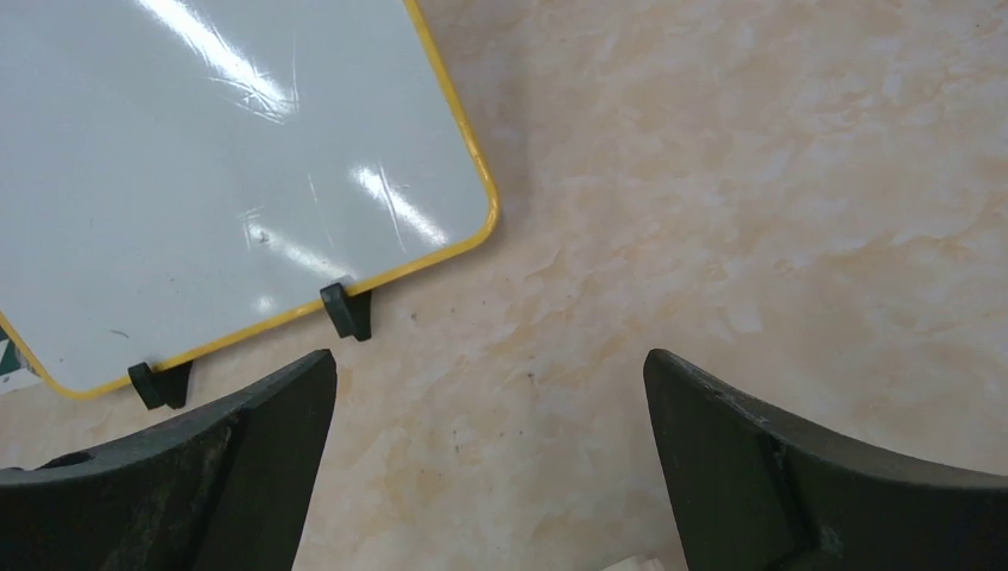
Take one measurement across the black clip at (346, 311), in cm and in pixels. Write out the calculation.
Actual span ≈ 2.5 cm
Endpoints: (325, 311), (369, 312)
Span in pixels = √((369 - 325)² + (312 - 311)²) = 44 px
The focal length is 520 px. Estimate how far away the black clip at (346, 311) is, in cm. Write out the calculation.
Depth = focal length · actual span / span in pixels = 520 · 2.5 / 44 = 29.5 cm
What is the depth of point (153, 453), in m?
0.070
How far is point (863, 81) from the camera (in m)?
0.260
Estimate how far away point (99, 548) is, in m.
0.060
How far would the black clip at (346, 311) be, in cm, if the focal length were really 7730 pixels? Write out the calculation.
Depth = focal length · actual span / span in pixels = 7730 · 2.5 / 44 = 439.2 cm
